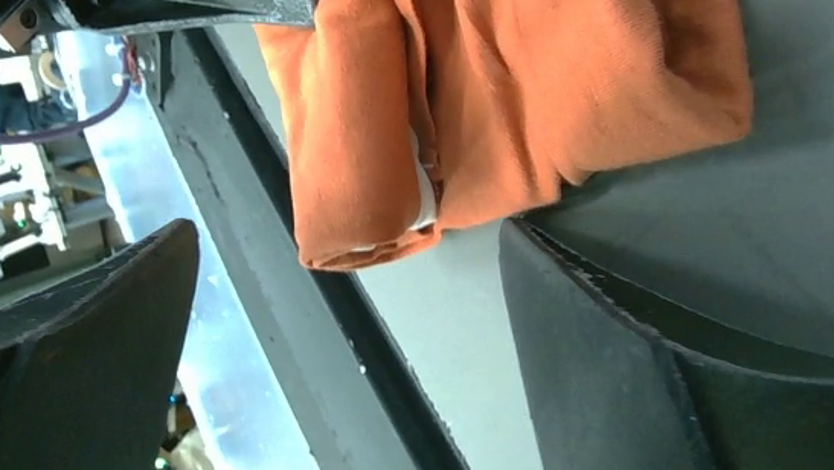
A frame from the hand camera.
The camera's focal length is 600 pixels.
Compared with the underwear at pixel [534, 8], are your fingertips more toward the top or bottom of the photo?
bottom
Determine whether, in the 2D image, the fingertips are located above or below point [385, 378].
above
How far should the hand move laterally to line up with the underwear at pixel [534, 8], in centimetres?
3.4 cm right
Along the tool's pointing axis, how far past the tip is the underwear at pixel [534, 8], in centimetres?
approx. 0.9 cm
